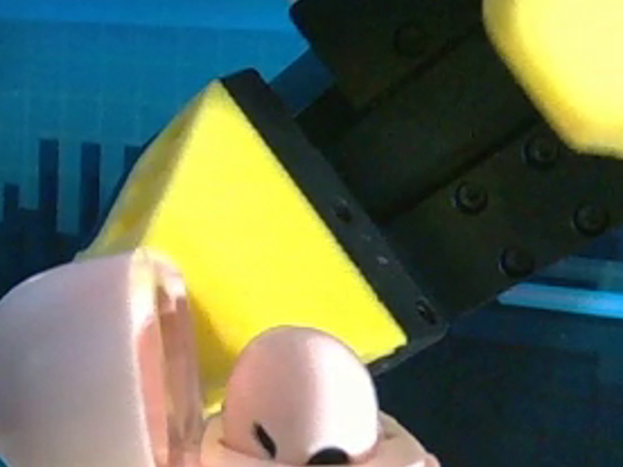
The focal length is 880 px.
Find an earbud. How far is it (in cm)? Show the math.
Pixel: (301, 407)
Edge pixels: (226, 397), (375, 397)
Size in the image = 375 - 226 = 149 px
Physical size ≈ 1.2 cm
Depth = focal length · physical size / size in the image = 880 · 1.2 / 149 = 7.1 cm
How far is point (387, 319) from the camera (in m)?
0.151
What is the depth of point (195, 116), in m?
0.142
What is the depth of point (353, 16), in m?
0.161
